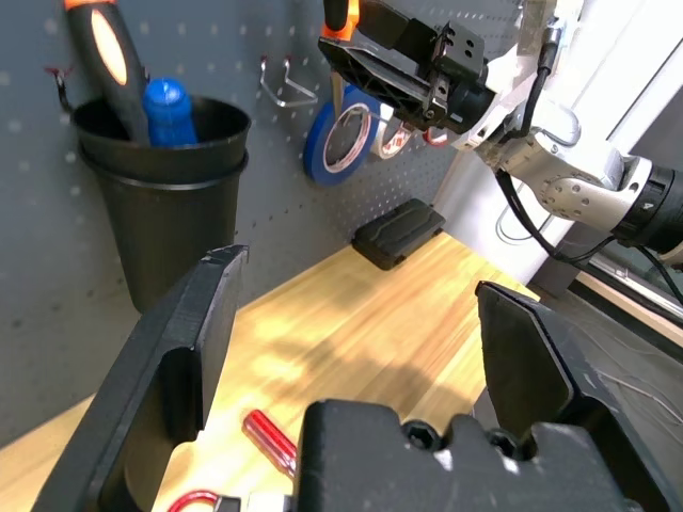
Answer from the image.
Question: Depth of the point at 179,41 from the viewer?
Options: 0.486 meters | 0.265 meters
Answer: 0.265 meters

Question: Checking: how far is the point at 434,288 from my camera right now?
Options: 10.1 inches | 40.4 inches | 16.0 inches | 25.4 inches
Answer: 25.4 inches

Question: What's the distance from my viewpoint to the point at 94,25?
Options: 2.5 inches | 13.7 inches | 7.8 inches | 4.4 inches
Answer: 7.8 inches

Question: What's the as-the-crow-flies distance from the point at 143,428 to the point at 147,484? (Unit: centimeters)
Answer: 1.2 centimeters

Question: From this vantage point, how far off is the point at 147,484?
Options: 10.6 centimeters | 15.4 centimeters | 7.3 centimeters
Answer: 7.3 centimeters

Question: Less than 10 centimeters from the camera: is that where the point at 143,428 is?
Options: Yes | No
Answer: Yes

